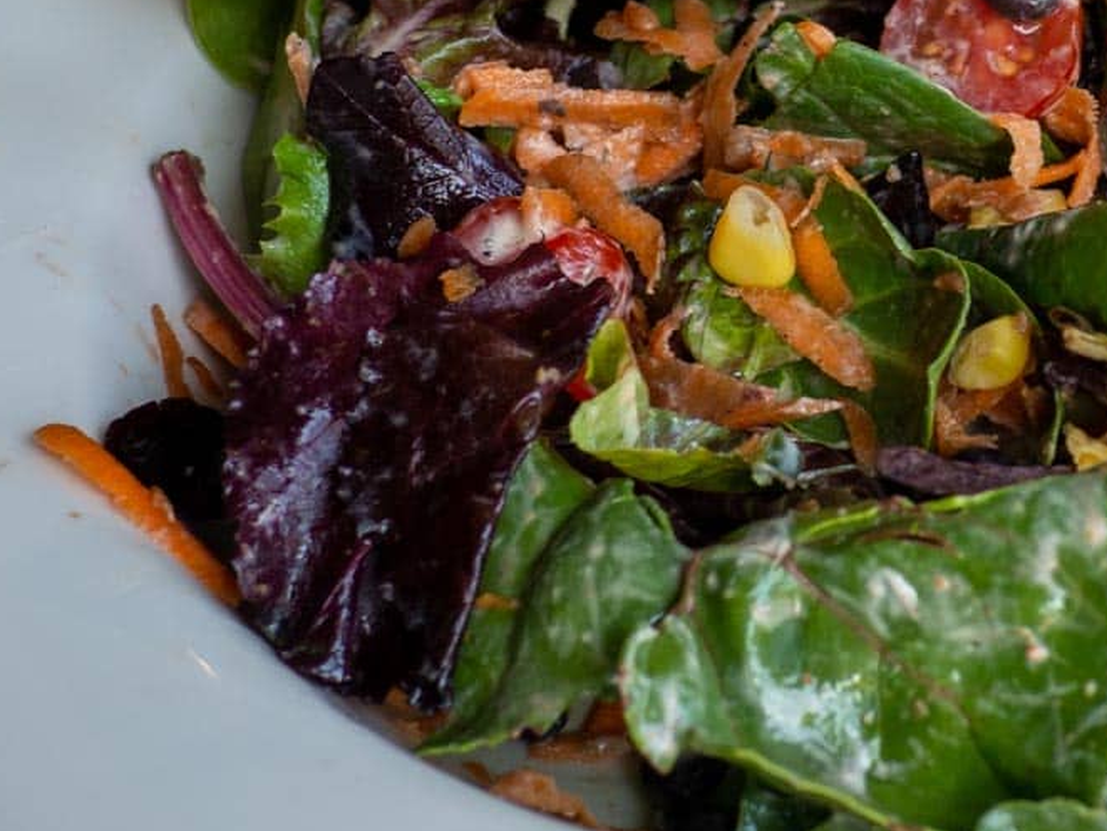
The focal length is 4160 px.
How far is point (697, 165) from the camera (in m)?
0.580
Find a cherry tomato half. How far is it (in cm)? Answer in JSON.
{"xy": [988, 29], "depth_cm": 58.6}
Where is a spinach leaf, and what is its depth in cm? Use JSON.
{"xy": [913, 659], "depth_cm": 49.9}
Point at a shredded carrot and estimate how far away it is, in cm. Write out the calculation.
Pixel: (136, 505)
Opposite edges: (46, 424), (235, 597)
Apparent size = sqrt((235 - 46)^2 + (597 - 424)^2) = 256 px
Real size ≈ 3.2 cm
Depth = focal length * real size / apparent size = 4160 * 3.2 / 256 = 52.0 cm
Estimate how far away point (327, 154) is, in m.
0.565
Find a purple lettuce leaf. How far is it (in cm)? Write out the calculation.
Pixel: (391, 458)
Opposite edges: (300, 665), (536, 248)
Apparent size = sqrt((536 - 300)^2 + (665 - 248)^2) = 479 px
Real size ≈ 6.1 cm
Depth = focal length * real size / apparent size = 4160 * 6.1 / 479 = 53.0 cm
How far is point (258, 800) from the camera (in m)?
0.484
